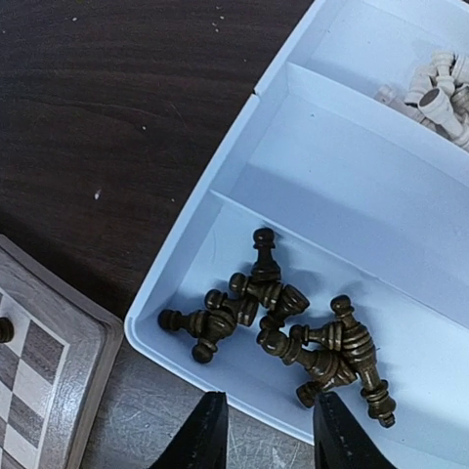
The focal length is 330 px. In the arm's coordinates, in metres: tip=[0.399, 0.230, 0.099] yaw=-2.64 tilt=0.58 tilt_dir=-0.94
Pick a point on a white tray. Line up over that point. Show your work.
White tray: at (449, 249)
Going straight down, the gripper lands at: (280, 364)
Gap right in the image ≈ 0.100 m
Gap up in the image ≈ 0.055 m
Image right, in the arm's axes = (cos(yaw), sin(yaw)) = (cos(-2.64), sin(-2.64)) = (-0.877, -0.481)
Image up, in the arm's axes = (-sin(yaw), cos(yaw)) = (0.481, -0.877)
Move = gap right × image right + gap up × image up = 0.100 × (-0.877, -0.481) + 0.055 × (0.481, -0.877) = (-0.061, -0.096) m
Target = tip + move = (0.399, 0.230) + (-0.061, -0.096) = (0.338, 0.134) m
Length of the move = √((-0.061)² + (-0.096)²) = 0.114 m
Lined up already (within 0.02 m)? 0.114 ≥ 0.02, so no
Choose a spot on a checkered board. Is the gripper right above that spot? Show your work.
Checkered board: at (0, 383)
Going straight down, the gripper lands at: (280, 364)
Gap right in the image ≈ -0.191 m
Gap up in the image ≈ -0.036 m
Image right, in the arm's axes = (cos(yaw), sin(yaw)) = (cos(-2.64), sin(-2.64)) = (-0.877, -0.481)
Image up, in the arm's axes = (-sin(yaw), cos(yaw)) = (0.481, -0.877)
Move = gap right × image right + gap up × image up = -0.191 × (-0.877, -0.481) + (-0.036) × (0.481, -0.877) = (0.150, 0.123) m
Target = tip + move = (0.399, 0.230) + (0.150, 0.123) = (0.549, 0.353) m
Length of the move = √(0.150² + 0.123²) = 0.194 m
Lined up (within 0.02 m)? 0.194 ≥ 0.02, so no
